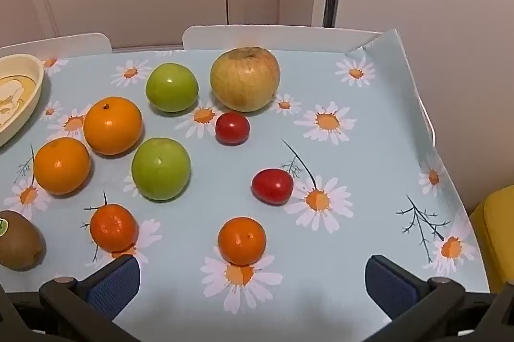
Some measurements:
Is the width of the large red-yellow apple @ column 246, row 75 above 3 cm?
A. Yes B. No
A
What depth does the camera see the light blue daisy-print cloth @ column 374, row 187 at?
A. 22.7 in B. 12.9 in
B
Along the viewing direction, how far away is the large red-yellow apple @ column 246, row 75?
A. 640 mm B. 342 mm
B
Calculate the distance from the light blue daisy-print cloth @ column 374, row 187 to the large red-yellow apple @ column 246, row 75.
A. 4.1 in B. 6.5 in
B
